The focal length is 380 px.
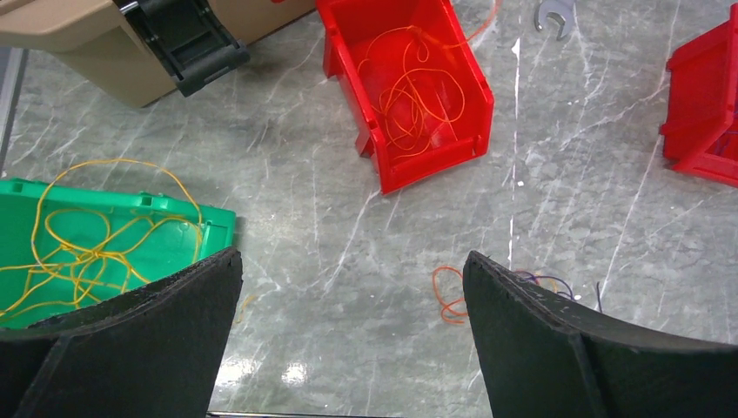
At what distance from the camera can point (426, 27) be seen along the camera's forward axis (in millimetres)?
384

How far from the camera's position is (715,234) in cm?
45.9

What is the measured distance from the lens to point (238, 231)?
1.211 feet

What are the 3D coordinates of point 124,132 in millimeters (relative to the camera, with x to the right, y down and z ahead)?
(-237, -76, 362)

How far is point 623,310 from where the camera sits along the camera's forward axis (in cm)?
42.7

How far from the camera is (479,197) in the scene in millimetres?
414

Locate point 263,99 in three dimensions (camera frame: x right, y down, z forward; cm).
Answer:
(-10.8, -11.5, 38.7)

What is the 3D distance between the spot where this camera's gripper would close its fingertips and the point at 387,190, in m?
0.22

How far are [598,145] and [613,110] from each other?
53 mm

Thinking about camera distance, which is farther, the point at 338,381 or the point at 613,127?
the point at 613,127

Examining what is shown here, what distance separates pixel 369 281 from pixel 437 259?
0.08 meters

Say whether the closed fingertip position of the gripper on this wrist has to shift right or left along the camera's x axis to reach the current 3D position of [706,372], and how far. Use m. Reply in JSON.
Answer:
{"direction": "right", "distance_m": 0.047}

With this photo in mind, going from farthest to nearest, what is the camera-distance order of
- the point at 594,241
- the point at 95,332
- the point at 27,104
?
the point at 594,241
the point at 27,104
the point at 95,332

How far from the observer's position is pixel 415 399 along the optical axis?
1.242ft

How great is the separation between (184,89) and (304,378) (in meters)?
0.28

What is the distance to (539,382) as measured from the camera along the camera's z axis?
0.08 m

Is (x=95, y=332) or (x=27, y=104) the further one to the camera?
(x=27, y=104)

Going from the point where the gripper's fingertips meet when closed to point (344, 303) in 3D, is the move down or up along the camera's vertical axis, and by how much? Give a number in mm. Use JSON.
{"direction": "down", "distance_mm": 75}

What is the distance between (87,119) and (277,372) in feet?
1.00

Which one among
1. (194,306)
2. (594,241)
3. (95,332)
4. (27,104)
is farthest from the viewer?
(594,241)

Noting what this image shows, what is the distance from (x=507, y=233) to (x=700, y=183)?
0.27m

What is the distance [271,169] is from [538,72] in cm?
33.1

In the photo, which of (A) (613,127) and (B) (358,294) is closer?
(B) (358,294)

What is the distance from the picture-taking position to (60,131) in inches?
13.89

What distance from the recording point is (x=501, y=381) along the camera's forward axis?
4.17 inches

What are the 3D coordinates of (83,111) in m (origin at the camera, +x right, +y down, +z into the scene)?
(-0.274, -0.096, 0.358)

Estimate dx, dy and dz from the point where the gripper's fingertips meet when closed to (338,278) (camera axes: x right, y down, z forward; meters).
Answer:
(-0.023, 0.050, 0.231)
